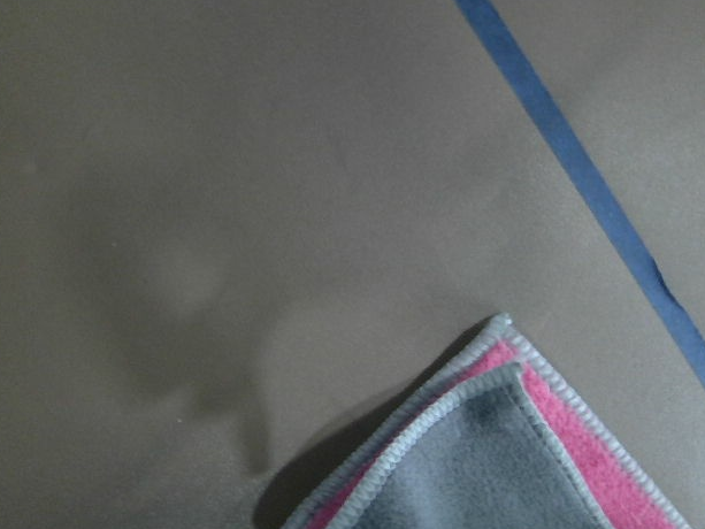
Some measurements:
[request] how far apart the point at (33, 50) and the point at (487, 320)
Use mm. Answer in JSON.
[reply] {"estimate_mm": 162}
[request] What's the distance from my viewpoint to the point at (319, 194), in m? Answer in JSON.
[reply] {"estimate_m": 0.170}
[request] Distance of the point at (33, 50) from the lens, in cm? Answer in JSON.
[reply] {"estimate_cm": 15.0}
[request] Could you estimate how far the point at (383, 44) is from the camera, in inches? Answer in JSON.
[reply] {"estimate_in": 6.6}
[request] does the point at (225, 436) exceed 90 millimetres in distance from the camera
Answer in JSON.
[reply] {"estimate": true}
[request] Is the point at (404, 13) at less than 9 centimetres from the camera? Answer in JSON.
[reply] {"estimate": false}
